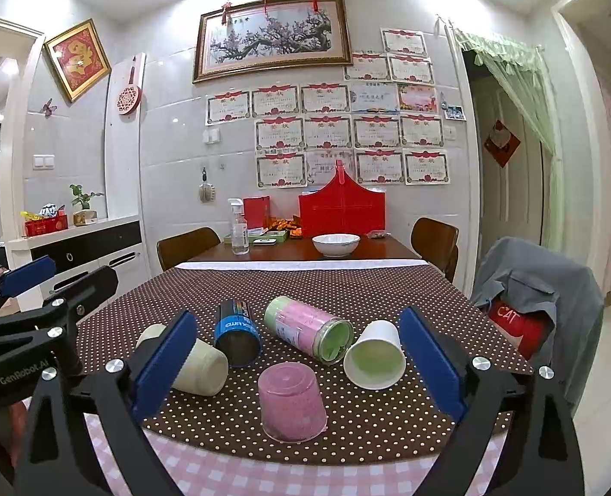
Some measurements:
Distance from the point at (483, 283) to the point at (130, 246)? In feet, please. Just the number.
5.9

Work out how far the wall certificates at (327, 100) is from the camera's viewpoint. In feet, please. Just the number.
4.3

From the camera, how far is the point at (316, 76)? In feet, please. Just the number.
4.2

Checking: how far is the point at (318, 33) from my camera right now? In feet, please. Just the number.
3.9

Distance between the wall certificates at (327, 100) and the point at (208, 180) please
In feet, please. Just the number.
2.7

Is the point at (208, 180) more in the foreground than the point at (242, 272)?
no

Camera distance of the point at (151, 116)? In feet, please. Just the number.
4.5

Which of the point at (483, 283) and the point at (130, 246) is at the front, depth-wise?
point at (483, 283)

